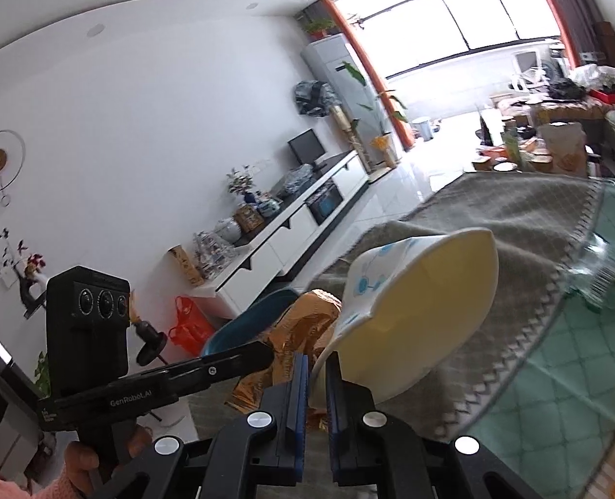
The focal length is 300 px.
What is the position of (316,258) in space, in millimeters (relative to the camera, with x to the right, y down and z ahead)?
(62, 64, 2184)

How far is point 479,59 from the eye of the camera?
126.90 inches

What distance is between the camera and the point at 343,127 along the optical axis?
305.4 cm

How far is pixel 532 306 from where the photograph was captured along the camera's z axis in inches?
6.69

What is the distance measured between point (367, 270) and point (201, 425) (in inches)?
9.44

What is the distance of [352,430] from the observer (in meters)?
0.071

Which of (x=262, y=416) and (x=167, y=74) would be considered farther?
(x=167, y=74)

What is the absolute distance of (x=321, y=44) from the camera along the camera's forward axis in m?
2.825

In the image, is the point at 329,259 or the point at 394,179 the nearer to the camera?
the point at 329,259

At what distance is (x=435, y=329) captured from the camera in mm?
126

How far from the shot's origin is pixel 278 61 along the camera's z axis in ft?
9.087

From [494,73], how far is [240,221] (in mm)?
4156

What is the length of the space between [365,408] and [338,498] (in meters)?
0.108

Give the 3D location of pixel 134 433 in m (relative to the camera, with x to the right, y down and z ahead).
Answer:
(-0.120, 0.120, 0.150)

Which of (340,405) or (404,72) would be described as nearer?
(340,405)

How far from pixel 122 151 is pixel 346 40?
106.49 inches

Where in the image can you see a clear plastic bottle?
(599, 271)

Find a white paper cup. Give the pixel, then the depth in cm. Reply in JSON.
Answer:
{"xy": [416, 320], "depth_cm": 12.5}

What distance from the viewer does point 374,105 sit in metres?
3.024
